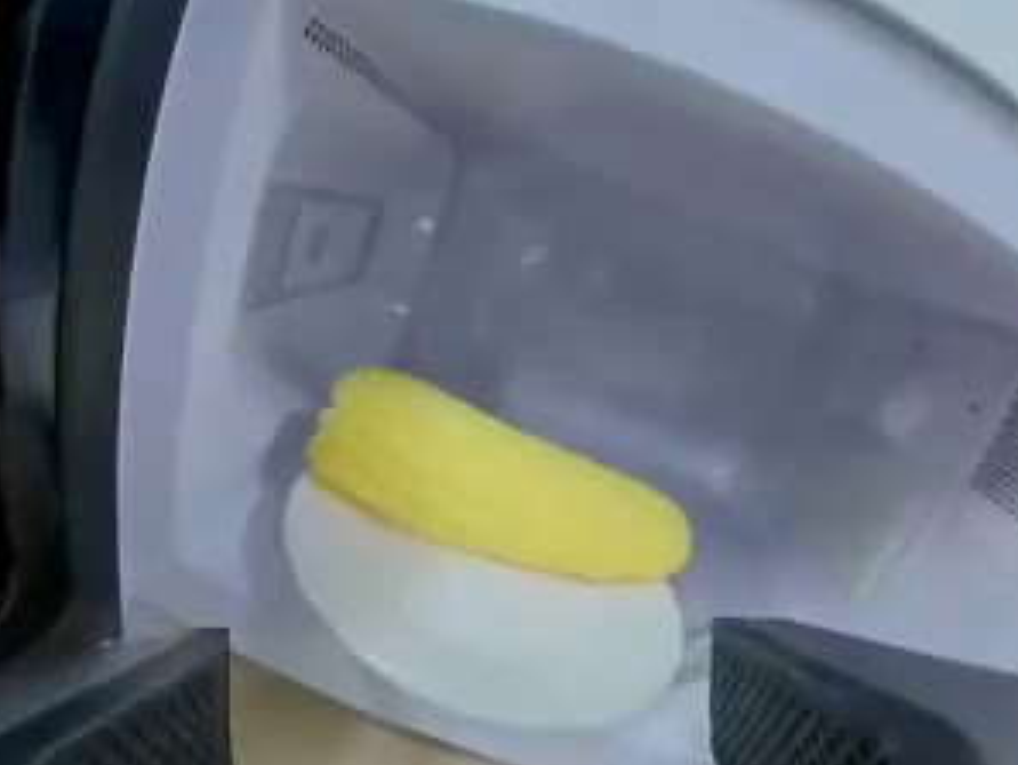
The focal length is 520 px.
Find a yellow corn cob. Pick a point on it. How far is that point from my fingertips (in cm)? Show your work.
Where the fingertips would meet: at (507, 609), depth: about 11.0 cm
Yellow corn cob: at (440, 468), depth: about 16.0 cm
Ahead = object depth - fingertip depth = 16.0 - 11.0 = 5.0 cm
Right of the fingertips: about -1.8 cm
Down from the fingertips: about -2.3 cm
Straight-line distance = sqrt(ahead^2 + right^2 + down^2) = sqrt(5.0^2 + (-1.8)^2 + (-2.3)^2) = 5.8 cm
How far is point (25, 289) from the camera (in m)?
0.08
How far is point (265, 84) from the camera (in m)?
0.11
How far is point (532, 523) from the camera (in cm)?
16.4
